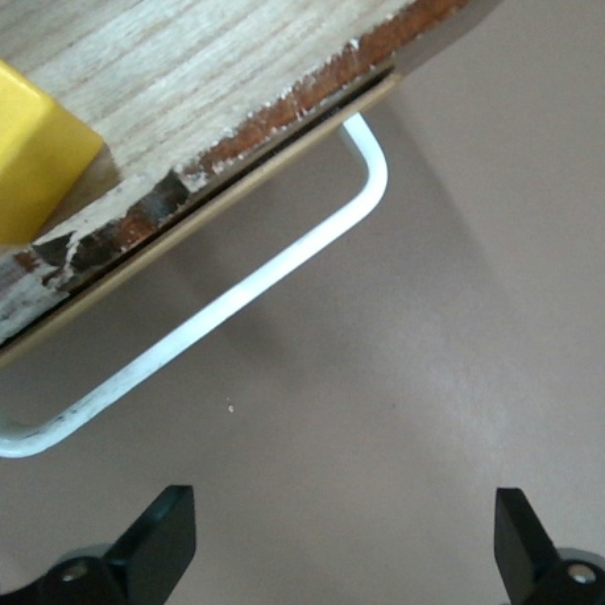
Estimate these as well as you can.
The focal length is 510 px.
| the block sideways distance from gripper | Left by 8.8 cm |
| Wrist-cam up/down from the gripper axis toward the block | Up |
